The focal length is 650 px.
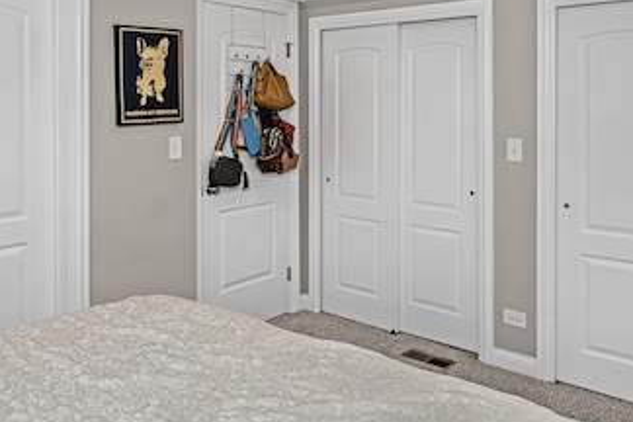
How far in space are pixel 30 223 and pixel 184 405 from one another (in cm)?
175

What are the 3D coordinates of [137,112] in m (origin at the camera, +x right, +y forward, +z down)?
(-0.95, 3.40, -0.53)

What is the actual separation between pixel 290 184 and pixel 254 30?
109cm

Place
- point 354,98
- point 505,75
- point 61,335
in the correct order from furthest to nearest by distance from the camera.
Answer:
point 354,98, point 505,75, point 61,335

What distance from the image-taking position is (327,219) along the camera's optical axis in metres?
4.57

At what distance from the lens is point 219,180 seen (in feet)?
12.6

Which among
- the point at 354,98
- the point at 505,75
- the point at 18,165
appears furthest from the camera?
the point at 354,98

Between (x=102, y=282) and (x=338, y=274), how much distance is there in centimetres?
175

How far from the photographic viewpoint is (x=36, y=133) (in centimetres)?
307

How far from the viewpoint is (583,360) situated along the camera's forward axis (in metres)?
3.55

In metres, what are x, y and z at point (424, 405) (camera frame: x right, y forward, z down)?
(0.28, 1.77, 0.49)

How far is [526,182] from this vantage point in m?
3.59

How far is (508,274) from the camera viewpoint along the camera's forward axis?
12.3 feet

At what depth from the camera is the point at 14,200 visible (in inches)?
119

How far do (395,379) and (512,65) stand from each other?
2.21m

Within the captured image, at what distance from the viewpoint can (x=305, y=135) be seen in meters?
4.54

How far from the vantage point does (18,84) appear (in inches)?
116

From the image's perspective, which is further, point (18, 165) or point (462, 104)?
point (462, 104)

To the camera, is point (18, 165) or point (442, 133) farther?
point (442, 133)

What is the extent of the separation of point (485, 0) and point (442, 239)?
4.68ft

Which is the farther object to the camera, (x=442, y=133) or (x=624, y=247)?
(x=442, y=133)

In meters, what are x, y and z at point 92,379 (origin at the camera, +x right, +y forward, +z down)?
(-0.63, 1.89, 0.47)

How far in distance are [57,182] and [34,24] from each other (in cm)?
77
